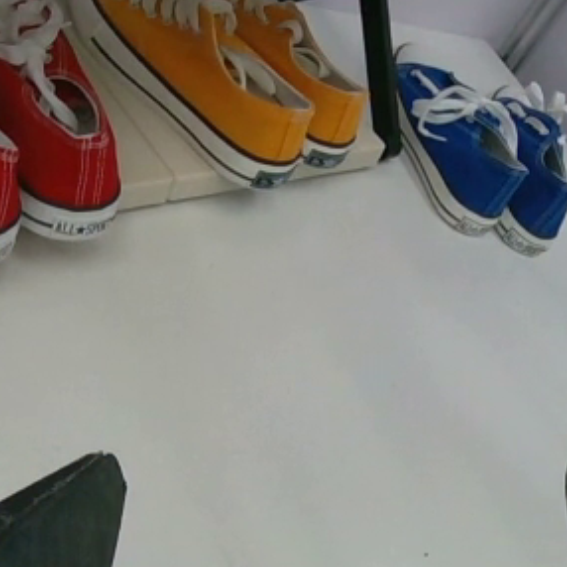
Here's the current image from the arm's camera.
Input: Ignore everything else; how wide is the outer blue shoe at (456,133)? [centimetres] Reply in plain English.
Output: The true width of the outer blue shoe at (456,133) is 9.9 centimetres.
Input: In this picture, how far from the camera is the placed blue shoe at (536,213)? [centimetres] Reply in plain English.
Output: The placed blue shoe at (536,213) is at a depth of 72.2 centimetres.
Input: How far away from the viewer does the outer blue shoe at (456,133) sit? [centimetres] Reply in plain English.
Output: The camera sees the outer blue shoe at (456,133) at a depth of 71.9 centimetres.
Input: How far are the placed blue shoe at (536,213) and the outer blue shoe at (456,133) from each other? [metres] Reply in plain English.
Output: The actual distance between the placed blue shoe at (536,213) and the outer blue shoe at (456,133) is close to 0.104 metres.
